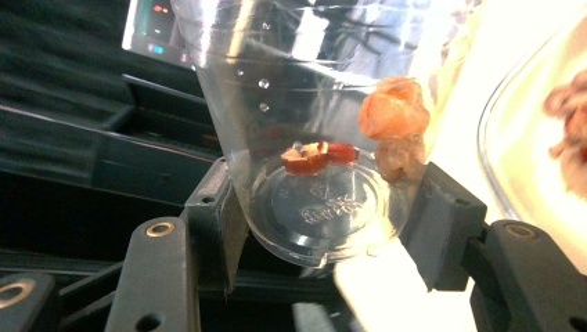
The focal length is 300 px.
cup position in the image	(312, 104)
